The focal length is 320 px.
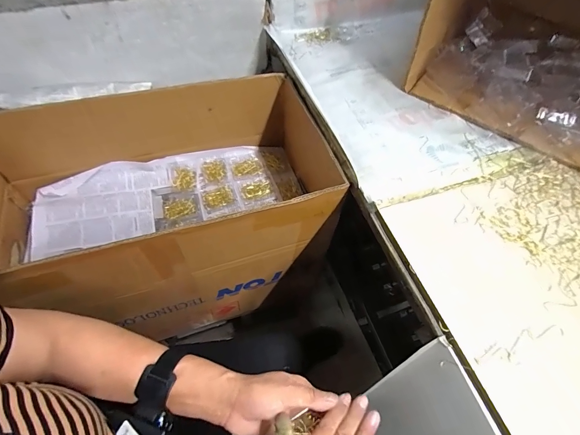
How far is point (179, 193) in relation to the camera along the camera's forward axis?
0.706m

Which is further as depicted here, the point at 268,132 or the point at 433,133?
the point at 268,132

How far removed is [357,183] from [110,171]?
21.39 inches

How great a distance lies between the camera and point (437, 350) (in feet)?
1.232

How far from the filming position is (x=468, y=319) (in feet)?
1.238

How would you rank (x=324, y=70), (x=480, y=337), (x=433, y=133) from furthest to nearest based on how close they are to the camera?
(x=324, y=70), (x=433, y=133), (x=480, y=337)

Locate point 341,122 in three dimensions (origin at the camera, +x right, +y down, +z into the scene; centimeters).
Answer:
(9.0, -16.5, 55.1)

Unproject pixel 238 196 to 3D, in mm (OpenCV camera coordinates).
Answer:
(-116, -47, 710)

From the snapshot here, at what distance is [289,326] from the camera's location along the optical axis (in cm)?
105.4

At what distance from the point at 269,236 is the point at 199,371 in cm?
25.3

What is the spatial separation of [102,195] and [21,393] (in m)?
0.529

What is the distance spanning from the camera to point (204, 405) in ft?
1.081

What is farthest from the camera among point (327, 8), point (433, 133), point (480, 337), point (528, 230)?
point (327, 8)

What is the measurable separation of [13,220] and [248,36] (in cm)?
61.7

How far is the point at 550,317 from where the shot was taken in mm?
382

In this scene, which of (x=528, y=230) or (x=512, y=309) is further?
(x=528, y=230)

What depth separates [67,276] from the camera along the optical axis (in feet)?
1.439

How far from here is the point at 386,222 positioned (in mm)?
451

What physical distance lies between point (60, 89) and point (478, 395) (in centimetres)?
84.4

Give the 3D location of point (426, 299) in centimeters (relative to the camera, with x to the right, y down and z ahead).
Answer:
(17.0, 10.1, 39.5)

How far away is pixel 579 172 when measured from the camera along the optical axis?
516mm

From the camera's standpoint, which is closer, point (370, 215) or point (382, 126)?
point (370, 215)

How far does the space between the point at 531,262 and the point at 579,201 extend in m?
0.160
